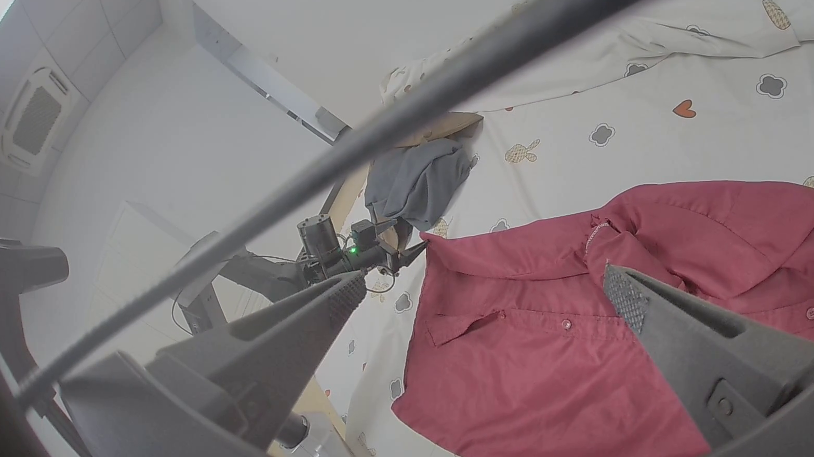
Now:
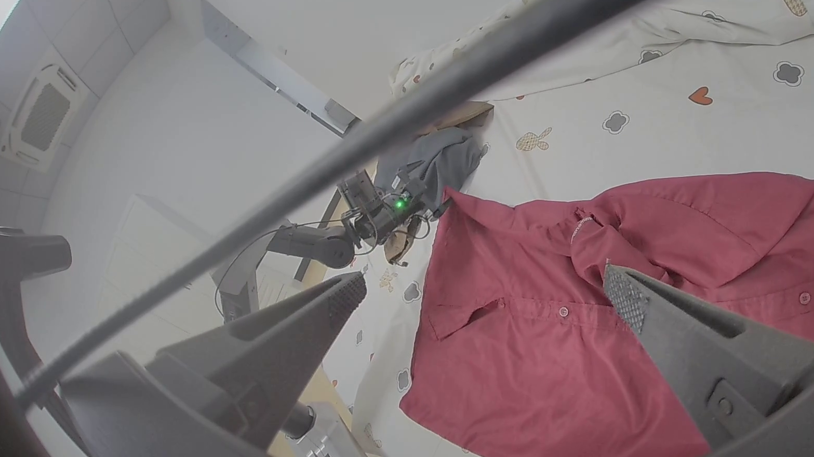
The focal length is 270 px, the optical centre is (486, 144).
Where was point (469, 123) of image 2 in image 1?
[459, 134]
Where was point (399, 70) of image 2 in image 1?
[390, 79]
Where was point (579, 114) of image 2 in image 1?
[566, 127]
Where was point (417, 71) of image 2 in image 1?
[408, 80]
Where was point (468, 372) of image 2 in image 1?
[460, 380]
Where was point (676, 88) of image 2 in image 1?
[661, 101]
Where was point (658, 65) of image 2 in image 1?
[644, 78]
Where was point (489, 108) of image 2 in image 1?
[478, 119]
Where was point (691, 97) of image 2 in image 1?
[675, 110]
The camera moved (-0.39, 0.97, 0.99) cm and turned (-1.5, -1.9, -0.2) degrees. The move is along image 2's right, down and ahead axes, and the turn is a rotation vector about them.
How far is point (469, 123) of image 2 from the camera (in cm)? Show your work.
In image 1: (459, 134)
Lens distortion: small
Corrected for the turn = (459, 134) rotated by (1.5, 1.9, 0.2) degrees = (468, 127)
Parallax in y = 127 − 123 = 4 px, too small to triangulate
Depth ≈ 79.3 cm
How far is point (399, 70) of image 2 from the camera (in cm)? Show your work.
In image 1: (390, 79)
Lens distortion: small
Corrected for the turn = (390, 79) rotated by (1.5, 1.9, 0.2) degrees = (400, 72)
Parallax in y = 72 − 70 = 2 px, too small to triangulate
Depth ≈ 134.7 cm
